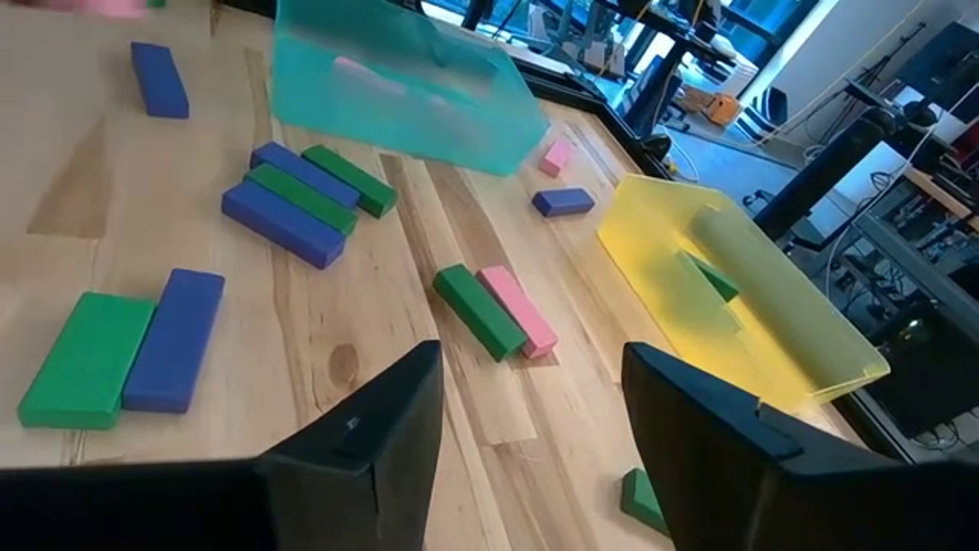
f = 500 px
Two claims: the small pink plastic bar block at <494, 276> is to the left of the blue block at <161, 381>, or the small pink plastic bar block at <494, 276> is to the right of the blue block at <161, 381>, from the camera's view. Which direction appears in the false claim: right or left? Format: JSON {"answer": "left"}
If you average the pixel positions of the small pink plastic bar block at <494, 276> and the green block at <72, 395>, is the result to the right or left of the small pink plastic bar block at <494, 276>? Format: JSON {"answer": "left"}
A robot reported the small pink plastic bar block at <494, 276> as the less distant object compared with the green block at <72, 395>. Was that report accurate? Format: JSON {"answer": "no"}
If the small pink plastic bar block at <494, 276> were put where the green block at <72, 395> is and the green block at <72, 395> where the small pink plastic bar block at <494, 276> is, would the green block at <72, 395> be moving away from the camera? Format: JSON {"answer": "yes"}
